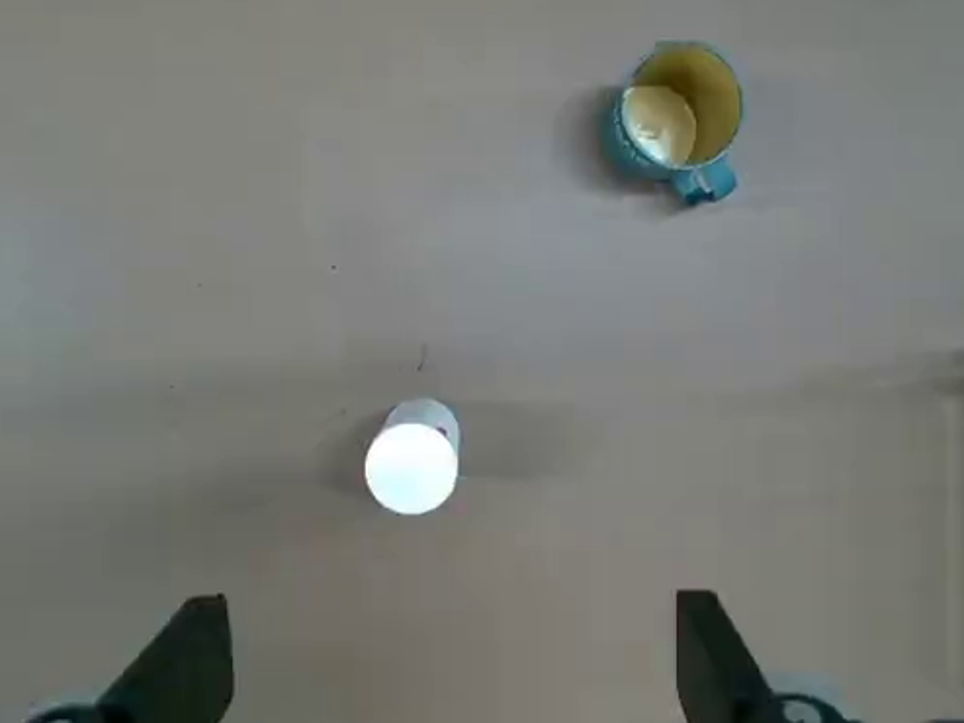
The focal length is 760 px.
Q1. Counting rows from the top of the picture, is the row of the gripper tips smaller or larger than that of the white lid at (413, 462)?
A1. Larger

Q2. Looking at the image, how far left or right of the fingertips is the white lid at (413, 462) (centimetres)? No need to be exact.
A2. Left by 5 cm

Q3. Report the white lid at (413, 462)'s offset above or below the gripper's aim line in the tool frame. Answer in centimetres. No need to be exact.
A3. Down by 6 cm

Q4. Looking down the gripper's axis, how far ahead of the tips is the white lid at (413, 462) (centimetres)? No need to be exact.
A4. 31 cm

